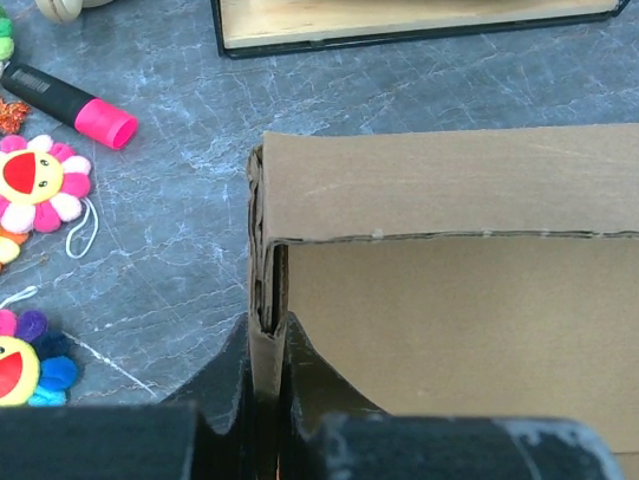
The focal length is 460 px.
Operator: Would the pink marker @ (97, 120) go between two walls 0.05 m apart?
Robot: yes
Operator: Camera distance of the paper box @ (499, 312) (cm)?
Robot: 18.5 cm
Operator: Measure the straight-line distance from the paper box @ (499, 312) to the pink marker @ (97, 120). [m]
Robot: 0.261 m
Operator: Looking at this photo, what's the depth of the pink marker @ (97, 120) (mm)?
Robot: 300 mm
